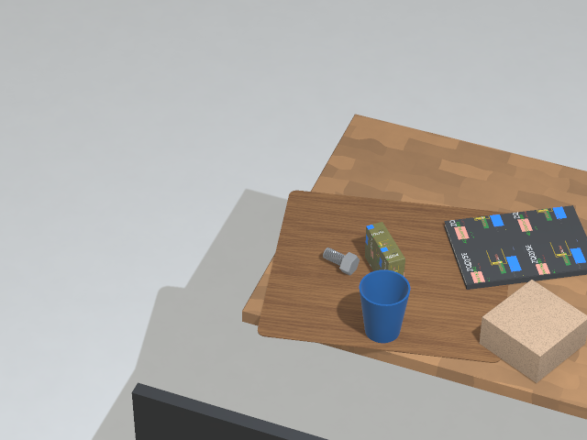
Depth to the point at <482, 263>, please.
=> 294 centimeters
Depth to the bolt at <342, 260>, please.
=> 292 centimeters
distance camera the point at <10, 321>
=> 385 centimeters
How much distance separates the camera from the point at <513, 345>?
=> 276 centimeters
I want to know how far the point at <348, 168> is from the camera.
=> 313 centimeters
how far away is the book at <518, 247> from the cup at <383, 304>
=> 33 centimeters
